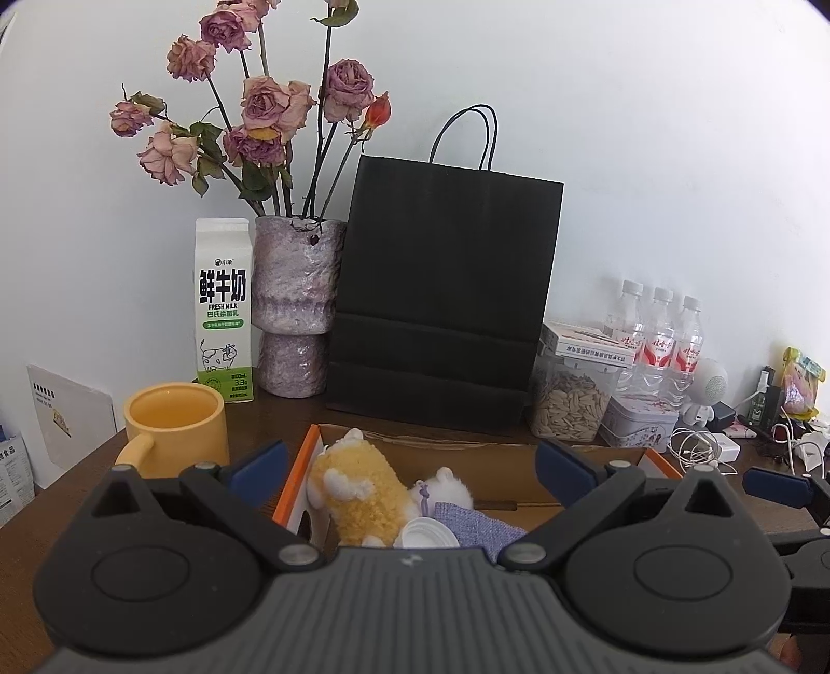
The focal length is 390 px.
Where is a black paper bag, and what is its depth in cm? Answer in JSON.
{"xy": [447, 253], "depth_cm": 45.2}
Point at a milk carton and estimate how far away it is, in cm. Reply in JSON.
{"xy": [223, 244], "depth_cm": 41.2}
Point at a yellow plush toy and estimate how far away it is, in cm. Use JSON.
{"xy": [353, 478], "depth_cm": 23.4}
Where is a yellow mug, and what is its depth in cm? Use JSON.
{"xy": [177, 429], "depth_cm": 25.5}
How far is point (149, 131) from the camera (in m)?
0.522
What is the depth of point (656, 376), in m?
0.527
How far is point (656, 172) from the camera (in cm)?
48.9
